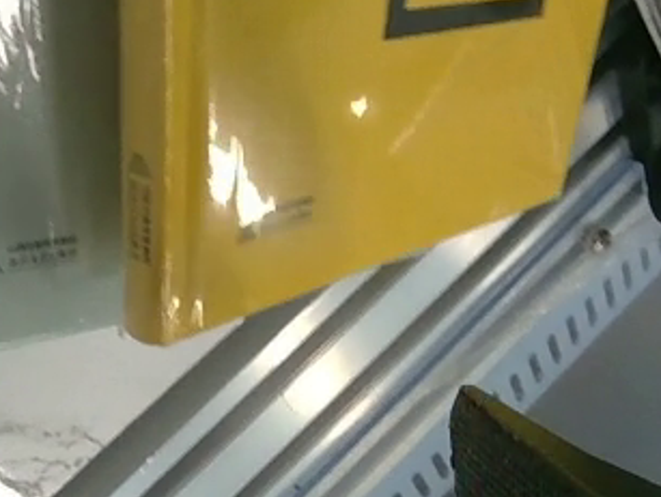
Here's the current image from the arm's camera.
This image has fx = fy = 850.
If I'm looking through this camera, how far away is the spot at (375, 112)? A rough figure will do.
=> Close to 185 mm.
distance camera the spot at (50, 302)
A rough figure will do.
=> I'd estimate 173 mm.
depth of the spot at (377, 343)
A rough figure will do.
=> It's roughly 279 mm from the lens.
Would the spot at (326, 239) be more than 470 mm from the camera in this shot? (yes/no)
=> No.
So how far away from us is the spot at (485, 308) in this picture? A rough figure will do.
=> The spot at (485, 308) sits about 307 mm away.
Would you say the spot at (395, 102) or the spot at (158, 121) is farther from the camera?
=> The spot at (395, 102), by depth.
